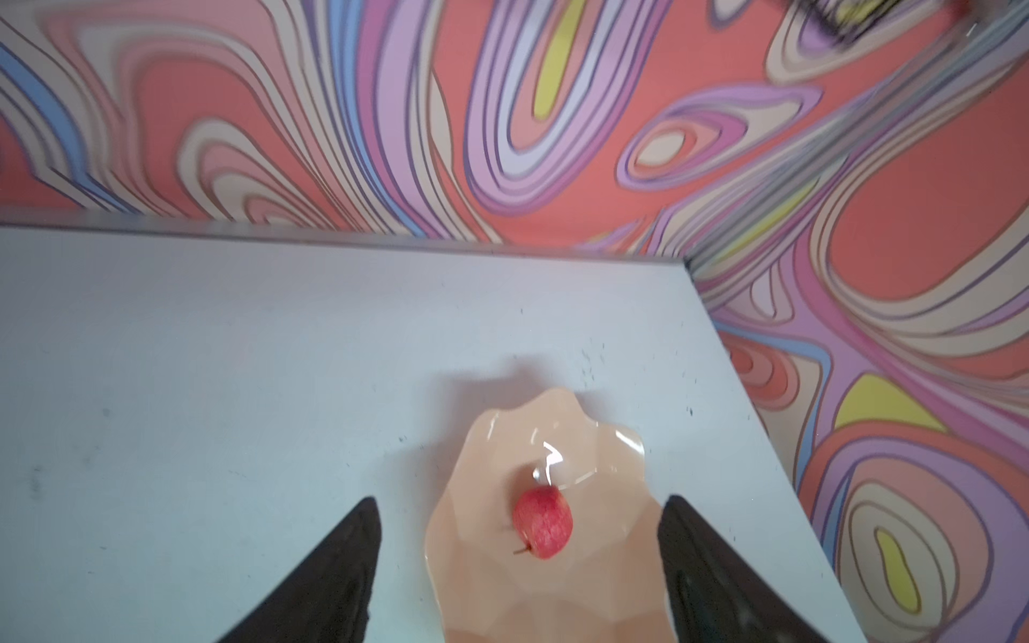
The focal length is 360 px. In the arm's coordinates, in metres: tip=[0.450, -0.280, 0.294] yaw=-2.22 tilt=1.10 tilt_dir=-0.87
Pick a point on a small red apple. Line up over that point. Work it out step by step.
Small red apple: at (541, 516)
Going straight down, the gripper lands at: (379, 559)
Offset right in the picture: about 0.123 m
Offset up in the picture: about 0.030 m
Picture right, in the arm's axes = (cos(yaw), sin(yaw)) = (cos(-2.22), sin(-2.22)) = (-0.605, -0.797)
Picture up, in the arm's axes = (-sin(yaw), cos(yaw)) = (0.797, -0.605)
Move = offset right * picture right + offset up * picture up = 0.123 * (-0.605, -0.797) + 0.030 * (0.797, -0.605) = (-0.051, -0.116) m
New position = tip + move = (0.450, -0.280) + (-0.051, -0.116) = (0.399, -0.396) m
Distance to move = sqrt((-0.051)^2 + (-0.116)^2) = 0.127 m
Lined up before moving (within 0.02 m)? 0.127 >= 0.02, so no
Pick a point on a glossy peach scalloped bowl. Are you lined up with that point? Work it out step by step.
Glossy peach scalloped bowl: at (591, 595)
Going straight down, the gripper lands at: (379, 559)
Offset right in the picture: about 0.199 m
Offset up in the picture: about -0.026 m
Picture right, in the arm's axes = (cos(yaw), sin(yaw)) = (cos(-2.22), sin(-2.22)) = (-0.605, -0.797)
Picture up, in the arm's axes = (-sin(yaw), cos(yaw)) = (0.797, -0.605)
Move = offset right * picture right + offset up * picture up = 0.199 * (-0.605, -0.797) + (-0.026) * (0.797, -0.605) = (-0.141, -0.143) m
New position = tip + move = (0.450, -0.280) + (-0.141, -0.143) = (0.309, -0.423) m
Distance to move = sqrt((-0.141)^2 + (-0.143)^2) = 0.201 m
Lined up (within 0.02 m)? 0.201 >= 0.02, so no
